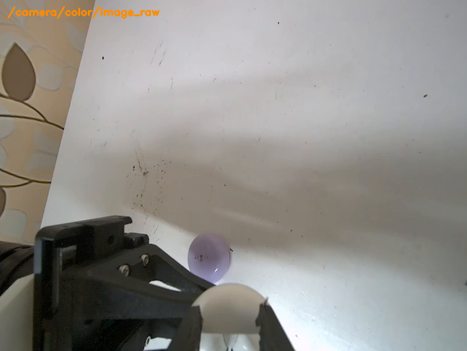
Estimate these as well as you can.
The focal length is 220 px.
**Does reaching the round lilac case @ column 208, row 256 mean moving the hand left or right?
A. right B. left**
B.

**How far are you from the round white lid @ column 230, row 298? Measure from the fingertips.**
1.2 centimeters.

